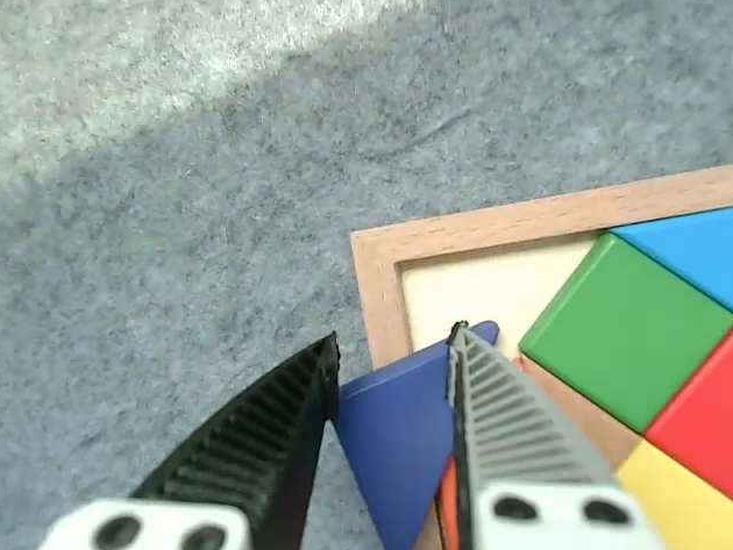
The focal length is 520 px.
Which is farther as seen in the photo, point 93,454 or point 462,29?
point 93,454

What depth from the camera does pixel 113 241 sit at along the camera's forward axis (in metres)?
0.15

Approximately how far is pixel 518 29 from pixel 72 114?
0.12 metres

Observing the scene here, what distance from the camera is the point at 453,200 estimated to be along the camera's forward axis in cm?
13.8

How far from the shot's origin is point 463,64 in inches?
5.29

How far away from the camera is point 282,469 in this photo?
0.09 m

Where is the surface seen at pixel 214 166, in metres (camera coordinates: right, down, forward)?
(-0.043, -0.030, 0.147)

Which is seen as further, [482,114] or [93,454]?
[93,454]

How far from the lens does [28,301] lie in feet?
0.53

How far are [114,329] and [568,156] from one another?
136mm

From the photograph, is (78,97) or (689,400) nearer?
(689,400)

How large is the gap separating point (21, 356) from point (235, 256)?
0.252 feet

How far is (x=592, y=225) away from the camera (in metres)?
0.12

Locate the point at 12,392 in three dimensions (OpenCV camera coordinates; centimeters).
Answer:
(-11.0, 3.7, 16.4)

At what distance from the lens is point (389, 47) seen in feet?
0.45

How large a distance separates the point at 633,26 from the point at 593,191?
4.2 centimetres

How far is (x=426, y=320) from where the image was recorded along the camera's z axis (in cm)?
13.9
